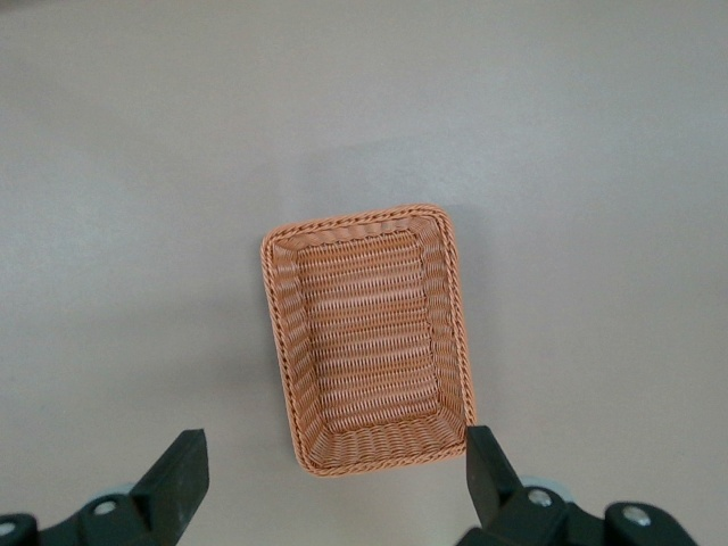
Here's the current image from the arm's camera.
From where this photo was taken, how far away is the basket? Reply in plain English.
Roughly 24.4 inches from the viewpoint.
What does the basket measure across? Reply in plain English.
Something like 9.5 inches.
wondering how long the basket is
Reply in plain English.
around 13.3 inches
